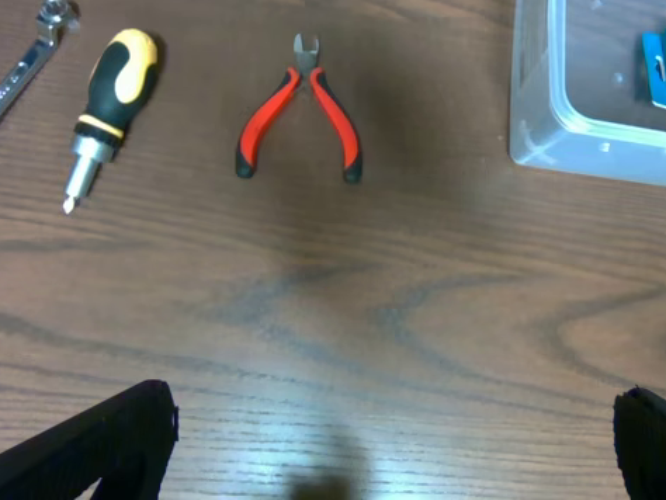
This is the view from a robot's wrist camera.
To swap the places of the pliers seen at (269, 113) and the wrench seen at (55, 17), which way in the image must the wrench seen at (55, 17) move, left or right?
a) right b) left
a)
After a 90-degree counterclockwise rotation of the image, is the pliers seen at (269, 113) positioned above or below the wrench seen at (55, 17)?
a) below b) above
b)
